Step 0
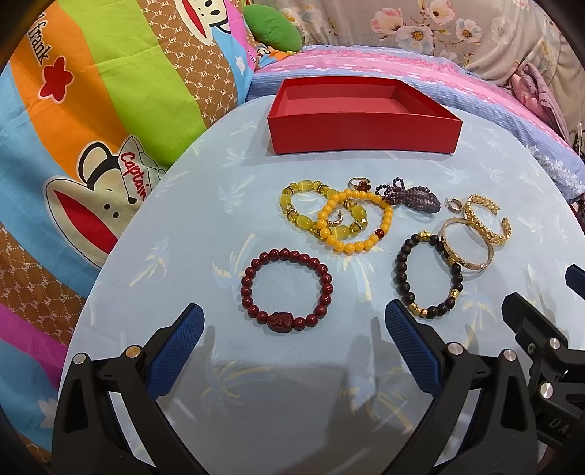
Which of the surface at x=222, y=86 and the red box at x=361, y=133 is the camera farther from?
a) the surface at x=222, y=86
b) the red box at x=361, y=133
a)
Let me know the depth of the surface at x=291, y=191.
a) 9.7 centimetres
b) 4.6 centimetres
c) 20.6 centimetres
c)
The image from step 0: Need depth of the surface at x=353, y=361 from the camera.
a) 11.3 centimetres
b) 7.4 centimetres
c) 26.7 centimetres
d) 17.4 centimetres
a)
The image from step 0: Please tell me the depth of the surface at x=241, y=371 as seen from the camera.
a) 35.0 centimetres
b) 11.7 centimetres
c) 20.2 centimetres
b)
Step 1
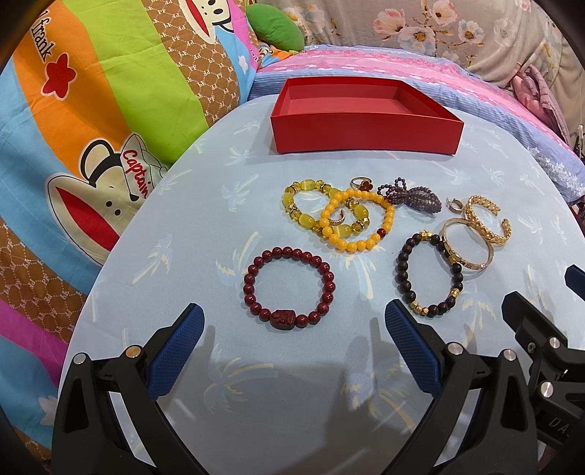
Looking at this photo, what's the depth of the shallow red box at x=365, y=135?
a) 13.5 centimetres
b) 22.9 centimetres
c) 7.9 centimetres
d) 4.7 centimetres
b)
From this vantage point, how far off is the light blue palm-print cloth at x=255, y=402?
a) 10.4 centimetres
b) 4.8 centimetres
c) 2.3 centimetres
a)
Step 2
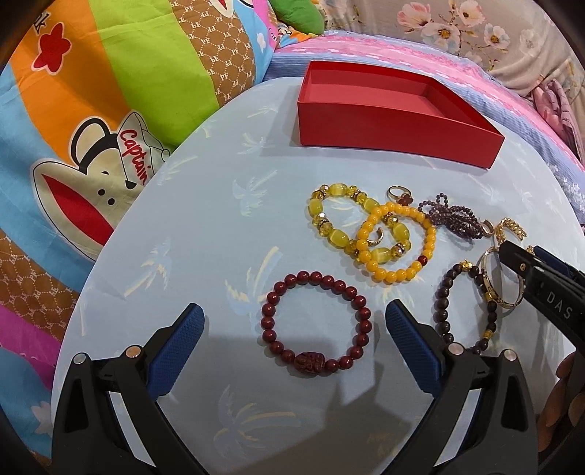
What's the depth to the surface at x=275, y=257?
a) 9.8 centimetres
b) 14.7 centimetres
b)
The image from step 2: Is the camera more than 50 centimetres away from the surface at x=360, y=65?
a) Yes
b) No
b)
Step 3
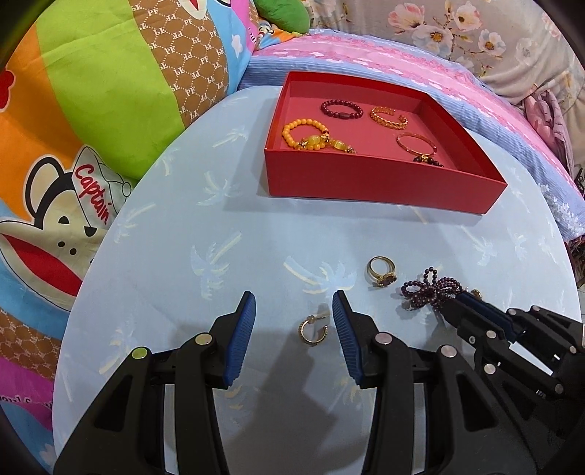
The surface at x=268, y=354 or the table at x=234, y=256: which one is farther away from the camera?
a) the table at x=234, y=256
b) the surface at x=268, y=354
a)
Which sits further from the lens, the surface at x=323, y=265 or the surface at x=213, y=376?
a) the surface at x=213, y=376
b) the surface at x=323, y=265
b)
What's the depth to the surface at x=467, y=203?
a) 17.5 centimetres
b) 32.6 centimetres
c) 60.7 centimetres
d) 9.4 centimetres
a)
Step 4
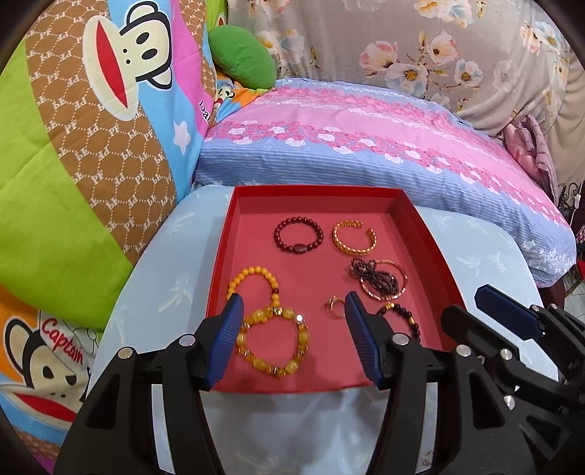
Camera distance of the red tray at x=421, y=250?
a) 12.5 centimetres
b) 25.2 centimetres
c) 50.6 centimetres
b)
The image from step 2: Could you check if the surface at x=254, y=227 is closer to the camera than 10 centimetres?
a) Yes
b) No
b)
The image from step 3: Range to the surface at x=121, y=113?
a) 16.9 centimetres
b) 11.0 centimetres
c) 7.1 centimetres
a)
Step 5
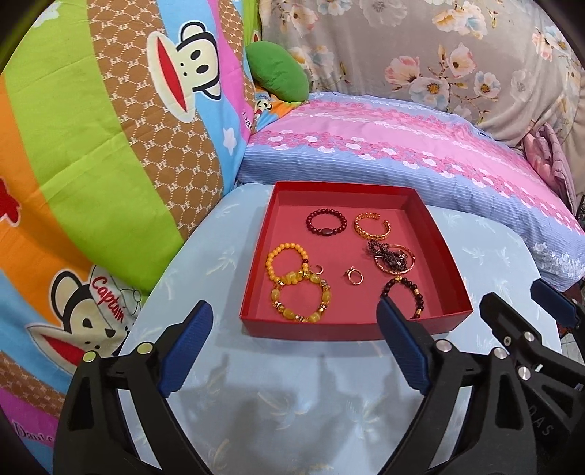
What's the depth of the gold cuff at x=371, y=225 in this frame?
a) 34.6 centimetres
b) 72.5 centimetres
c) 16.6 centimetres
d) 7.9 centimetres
a)
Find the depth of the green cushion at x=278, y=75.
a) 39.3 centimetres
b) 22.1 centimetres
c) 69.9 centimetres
c)
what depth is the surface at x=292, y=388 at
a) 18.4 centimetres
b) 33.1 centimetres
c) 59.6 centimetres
a)
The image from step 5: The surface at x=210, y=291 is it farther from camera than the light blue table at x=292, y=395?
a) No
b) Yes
b)
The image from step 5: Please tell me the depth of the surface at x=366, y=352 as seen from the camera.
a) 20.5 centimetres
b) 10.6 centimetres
a)
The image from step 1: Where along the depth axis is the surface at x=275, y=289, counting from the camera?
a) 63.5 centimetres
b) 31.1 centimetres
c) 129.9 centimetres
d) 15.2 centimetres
d)
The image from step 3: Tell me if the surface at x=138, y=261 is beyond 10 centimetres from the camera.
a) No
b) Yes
b)
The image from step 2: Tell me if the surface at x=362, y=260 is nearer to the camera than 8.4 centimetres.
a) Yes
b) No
b)
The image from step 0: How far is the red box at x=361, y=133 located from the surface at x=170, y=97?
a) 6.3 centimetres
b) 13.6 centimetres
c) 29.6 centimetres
c)
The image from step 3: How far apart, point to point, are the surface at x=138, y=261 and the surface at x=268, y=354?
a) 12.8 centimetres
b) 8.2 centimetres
a)
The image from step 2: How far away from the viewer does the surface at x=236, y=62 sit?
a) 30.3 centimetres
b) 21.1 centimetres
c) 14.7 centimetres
a)
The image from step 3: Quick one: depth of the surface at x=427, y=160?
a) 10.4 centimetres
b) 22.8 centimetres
b)
